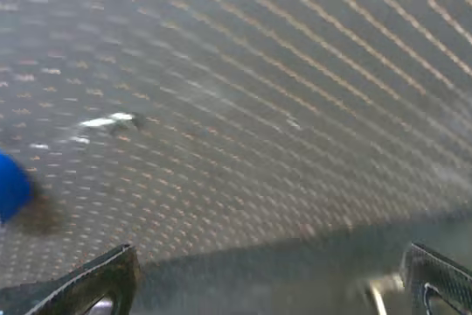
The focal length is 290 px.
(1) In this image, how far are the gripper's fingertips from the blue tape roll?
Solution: 0.318m
